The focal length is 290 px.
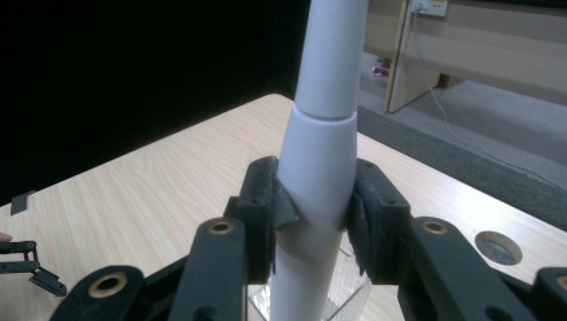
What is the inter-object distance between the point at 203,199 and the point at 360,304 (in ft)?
0.952

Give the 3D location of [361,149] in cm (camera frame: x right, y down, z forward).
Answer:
(14.3, -2.0, 52.6)

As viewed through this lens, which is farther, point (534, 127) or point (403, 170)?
point (534, 127)

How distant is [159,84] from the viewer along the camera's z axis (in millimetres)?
881

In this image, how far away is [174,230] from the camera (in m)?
0.410

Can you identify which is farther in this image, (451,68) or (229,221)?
(451,68)

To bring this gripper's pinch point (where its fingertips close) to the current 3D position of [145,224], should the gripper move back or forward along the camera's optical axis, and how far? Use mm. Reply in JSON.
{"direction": "forward", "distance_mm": 311}

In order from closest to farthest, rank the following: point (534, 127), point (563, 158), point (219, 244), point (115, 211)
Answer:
point (219, 244), point (115, 211), point (563, 158), point (534, 127)

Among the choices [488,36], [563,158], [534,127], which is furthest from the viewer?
[534,127]

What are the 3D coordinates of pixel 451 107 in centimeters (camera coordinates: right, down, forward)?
(102.7, -32.1, 176.4)

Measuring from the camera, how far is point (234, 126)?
0.616m

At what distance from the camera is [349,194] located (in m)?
0.090

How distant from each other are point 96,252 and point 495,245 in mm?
528

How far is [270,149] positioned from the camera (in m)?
0.544

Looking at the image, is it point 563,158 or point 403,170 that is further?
point 563,158

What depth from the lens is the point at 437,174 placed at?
1.520 ft

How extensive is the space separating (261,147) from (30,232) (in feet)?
1.237

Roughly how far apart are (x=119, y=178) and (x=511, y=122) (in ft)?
6.309

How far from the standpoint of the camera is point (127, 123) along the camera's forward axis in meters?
0.857

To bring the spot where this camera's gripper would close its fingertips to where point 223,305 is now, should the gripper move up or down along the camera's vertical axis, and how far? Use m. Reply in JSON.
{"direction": "down", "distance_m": 0.018}

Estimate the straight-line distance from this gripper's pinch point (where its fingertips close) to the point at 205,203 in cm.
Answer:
36.4

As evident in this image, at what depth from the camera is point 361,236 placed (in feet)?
0.270

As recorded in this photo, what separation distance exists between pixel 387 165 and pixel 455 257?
0.453 m

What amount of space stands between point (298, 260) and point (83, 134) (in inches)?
35.16

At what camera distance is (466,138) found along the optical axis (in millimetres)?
1517

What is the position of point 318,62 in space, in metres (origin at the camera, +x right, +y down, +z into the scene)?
(0.009, -0.025, 0.073)

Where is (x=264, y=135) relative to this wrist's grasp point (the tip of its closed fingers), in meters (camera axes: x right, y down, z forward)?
(-0.046, -0.055, 0.470)
